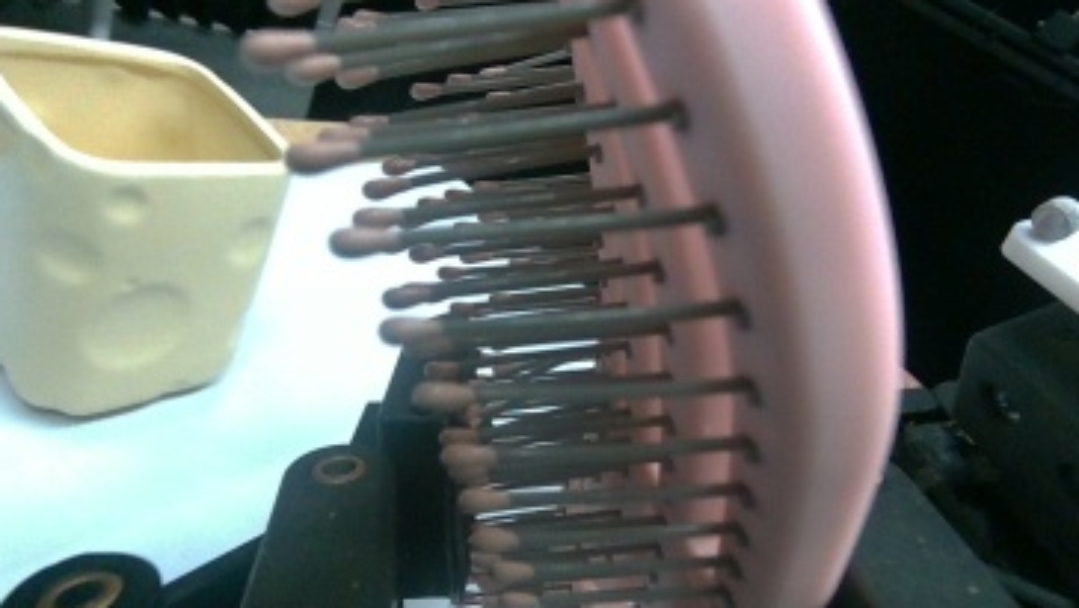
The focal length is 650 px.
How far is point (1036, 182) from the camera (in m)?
0.844
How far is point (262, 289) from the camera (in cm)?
34.7
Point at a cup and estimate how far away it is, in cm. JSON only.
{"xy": [125, 176], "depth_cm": 18.2}
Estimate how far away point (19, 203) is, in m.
0.187
